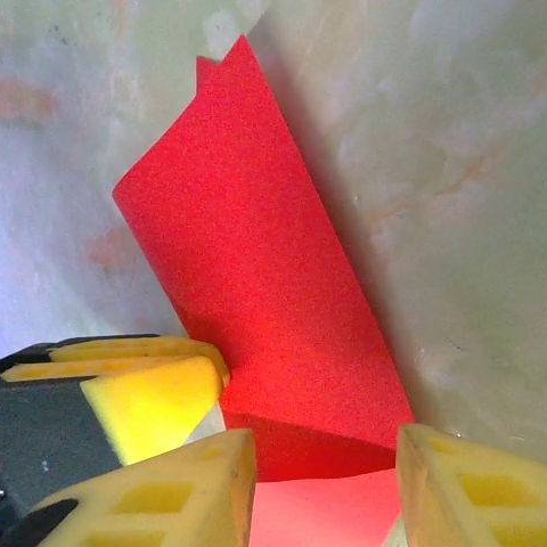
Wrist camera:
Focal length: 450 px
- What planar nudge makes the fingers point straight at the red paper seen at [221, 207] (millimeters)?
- 29 millimetres to the left and 36 millimetres up.
